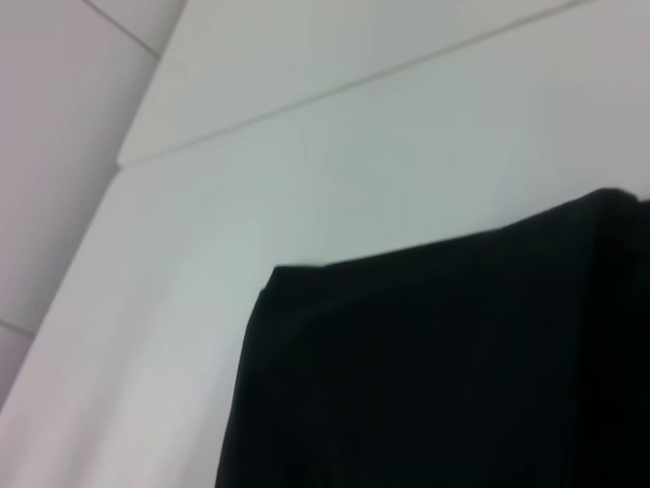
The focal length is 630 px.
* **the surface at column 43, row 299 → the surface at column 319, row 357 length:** 54.0 cm
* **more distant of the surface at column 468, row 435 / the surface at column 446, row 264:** The surface at column 446, row 264
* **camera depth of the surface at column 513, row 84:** 34.7 cm
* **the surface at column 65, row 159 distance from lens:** 77.8 cm
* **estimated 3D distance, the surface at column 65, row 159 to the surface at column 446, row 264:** 60.7 cm
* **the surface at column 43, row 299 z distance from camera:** 76.5 cm
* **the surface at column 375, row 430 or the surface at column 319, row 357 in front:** The surface at column 375, row 430
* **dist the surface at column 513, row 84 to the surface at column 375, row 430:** 19.8 cm
